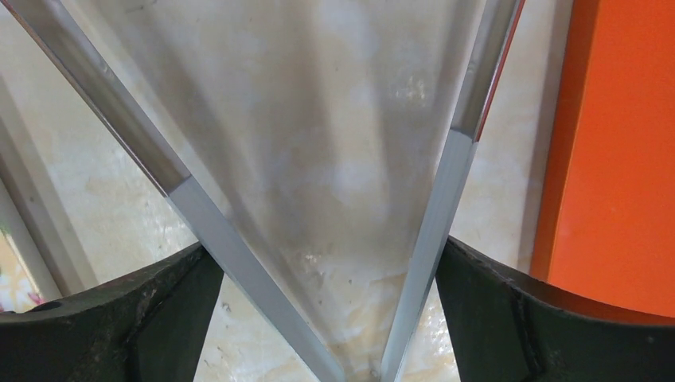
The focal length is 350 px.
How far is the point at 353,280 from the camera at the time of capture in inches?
6.30

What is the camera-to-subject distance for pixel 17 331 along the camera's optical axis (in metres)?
0.051

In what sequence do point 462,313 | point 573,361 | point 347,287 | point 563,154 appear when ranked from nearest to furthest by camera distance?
point 573,361 → point 462,313 → point 563,154 → point 347,287

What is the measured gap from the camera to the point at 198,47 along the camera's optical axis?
0.410 ft

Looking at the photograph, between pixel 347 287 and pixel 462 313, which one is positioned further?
pixel 347 287

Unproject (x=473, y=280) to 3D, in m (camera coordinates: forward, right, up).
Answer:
(0.106, 0.042, -0.027)

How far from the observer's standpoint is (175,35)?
12.3 cm

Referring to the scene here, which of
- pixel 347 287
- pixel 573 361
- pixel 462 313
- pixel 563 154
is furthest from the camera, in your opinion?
pixel 347 287

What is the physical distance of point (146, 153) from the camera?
134mm

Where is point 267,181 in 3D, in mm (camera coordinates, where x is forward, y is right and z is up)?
(143, -29, 5)

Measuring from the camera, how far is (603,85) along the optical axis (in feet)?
0.425

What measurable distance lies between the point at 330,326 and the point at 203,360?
0.225 ft

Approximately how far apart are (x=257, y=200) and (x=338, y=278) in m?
0.052

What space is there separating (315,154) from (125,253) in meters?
0.097

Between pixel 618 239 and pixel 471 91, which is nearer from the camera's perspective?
pixel 471 91

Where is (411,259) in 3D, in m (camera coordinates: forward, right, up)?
(0.157, 0.033, -0.030)

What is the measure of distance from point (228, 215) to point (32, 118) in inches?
3.27

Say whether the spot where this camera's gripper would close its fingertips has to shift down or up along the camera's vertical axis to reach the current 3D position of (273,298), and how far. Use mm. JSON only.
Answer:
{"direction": "down", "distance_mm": 28}

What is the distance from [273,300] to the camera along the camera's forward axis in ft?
0.521

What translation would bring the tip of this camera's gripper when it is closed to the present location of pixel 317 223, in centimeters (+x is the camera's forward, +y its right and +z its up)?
(0.1, -0.5, 0.7)

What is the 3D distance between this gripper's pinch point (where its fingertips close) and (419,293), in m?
0.048

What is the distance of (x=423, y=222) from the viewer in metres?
0.150

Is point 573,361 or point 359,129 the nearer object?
point 573,361

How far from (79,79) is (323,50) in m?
0.090

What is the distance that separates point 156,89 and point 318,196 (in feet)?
0.246

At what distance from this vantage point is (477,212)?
0.491ft

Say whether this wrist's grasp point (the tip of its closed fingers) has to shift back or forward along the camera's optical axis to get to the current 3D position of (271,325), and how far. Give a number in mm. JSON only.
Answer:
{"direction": "forward", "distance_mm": 19}
